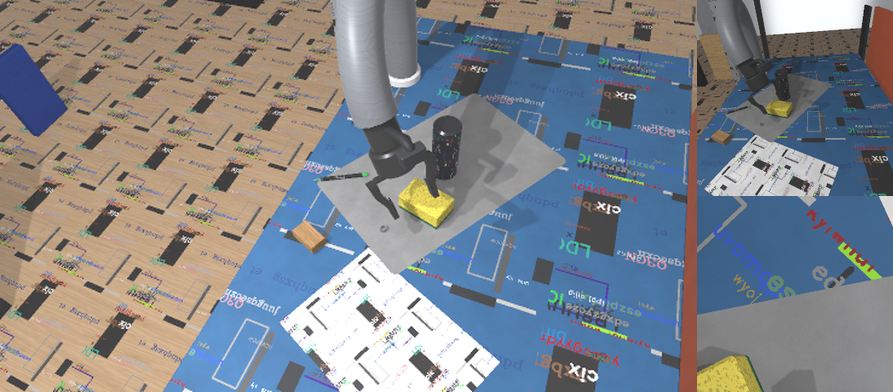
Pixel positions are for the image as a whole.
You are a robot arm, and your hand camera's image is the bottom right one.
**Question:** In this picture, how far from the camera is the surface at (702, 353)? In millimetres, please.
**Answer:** 221mm

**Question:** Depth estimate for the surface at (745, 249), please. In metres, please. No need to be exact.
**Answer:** 0.23m

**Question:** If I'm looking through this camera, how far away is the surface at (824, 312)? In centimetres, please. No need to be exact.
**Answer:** 22cm

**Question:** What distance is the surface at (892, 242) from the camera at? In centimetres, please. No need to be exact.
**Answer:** 22cm

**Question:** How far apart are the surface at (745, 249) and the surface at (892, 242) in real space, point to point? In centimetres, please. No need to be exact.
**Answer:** 10cm

